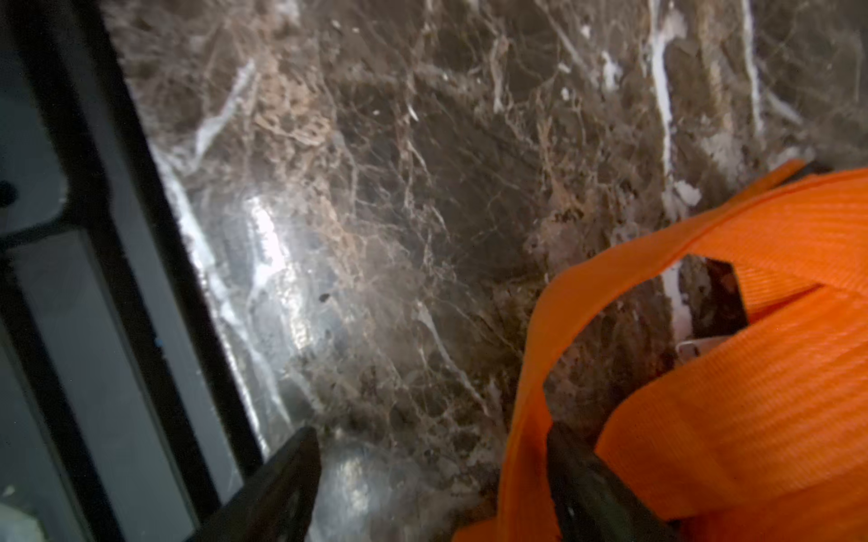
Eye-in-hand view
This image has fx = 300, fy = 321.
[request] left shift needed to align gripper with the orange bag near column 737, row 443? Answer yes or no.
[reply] no
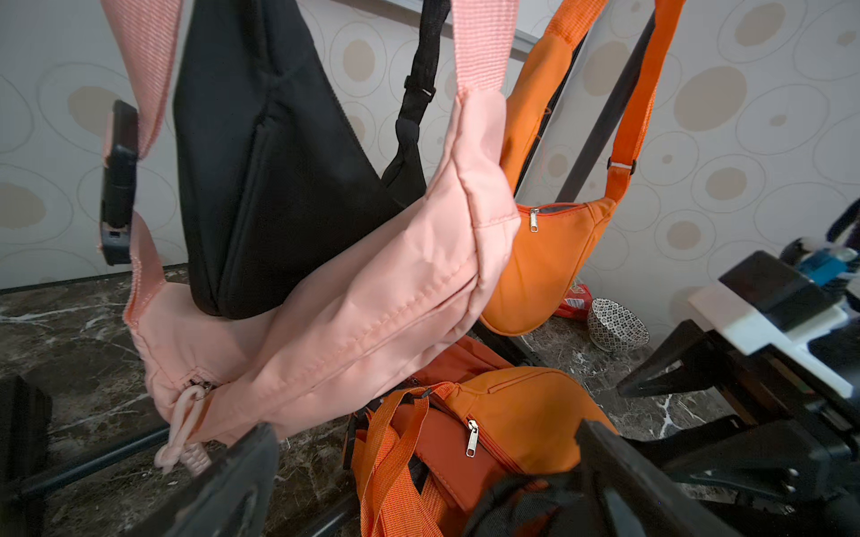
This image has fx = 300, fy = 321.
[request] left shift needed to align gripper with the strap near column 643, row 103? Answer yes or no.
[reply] no
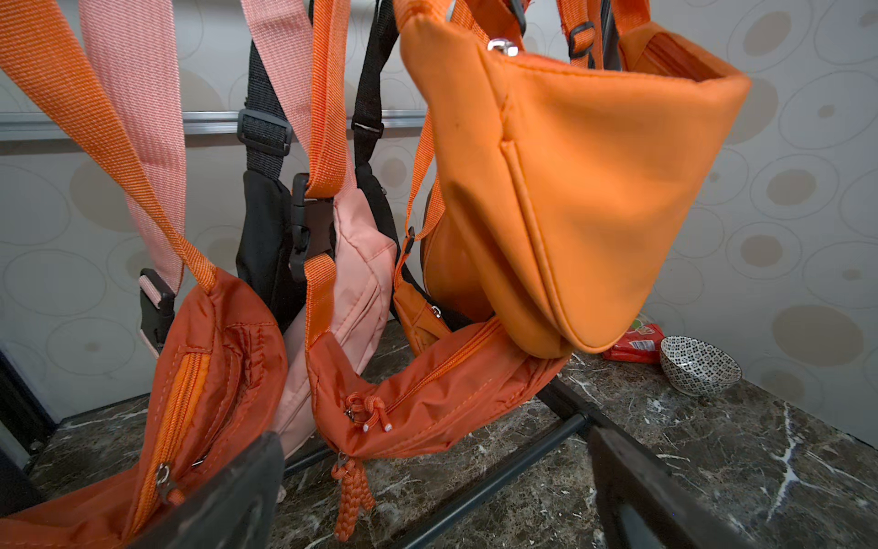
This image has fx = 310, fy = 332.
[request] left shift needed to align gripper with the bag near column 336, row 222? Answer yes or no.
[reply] yes
